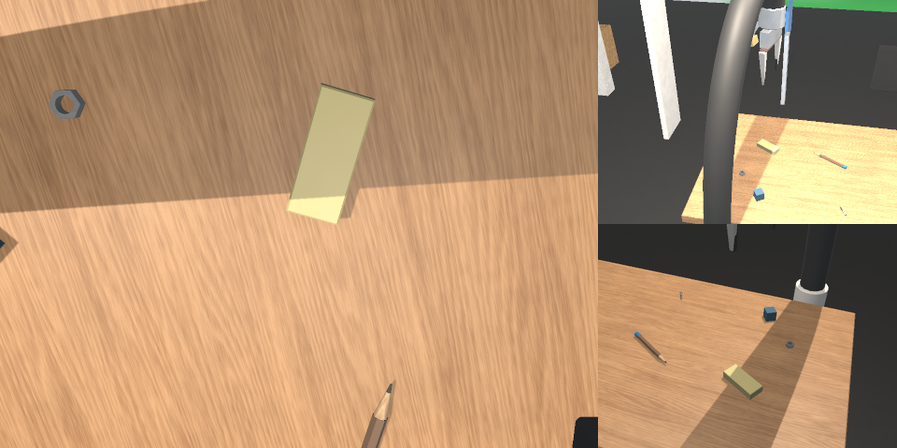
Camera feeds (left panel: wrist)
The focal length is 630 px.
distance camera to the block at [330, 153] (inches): 14.1
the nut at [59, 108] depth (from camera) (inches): 14.6
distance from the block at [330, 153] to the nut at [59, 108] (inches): 6.3
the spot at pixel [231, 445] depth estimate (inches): 17.0
